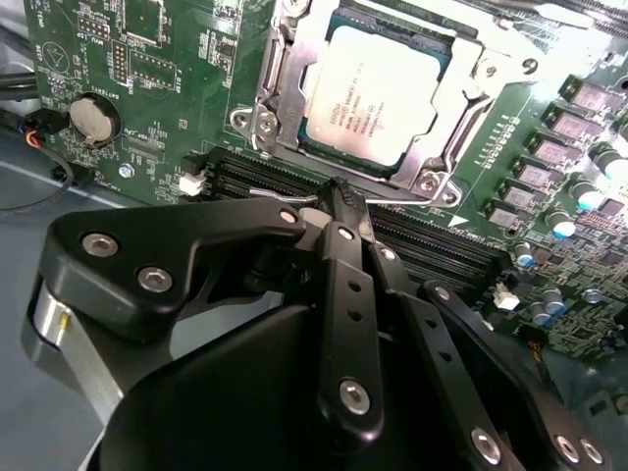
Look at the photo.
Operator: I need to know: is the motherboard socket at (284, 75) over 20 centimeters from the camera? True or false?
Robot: False
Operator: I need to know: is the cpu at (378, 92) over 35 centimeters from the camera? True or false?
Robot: False
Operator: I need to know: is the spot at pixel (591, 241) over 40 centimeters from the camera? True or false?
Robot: False
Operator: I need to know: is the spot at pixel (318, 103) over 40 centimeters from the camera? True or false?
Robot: False
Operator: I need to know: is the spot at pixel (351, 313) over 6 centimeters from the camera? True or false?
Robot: True
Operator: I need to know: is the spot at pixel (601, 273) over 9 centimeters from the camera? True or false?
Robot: True
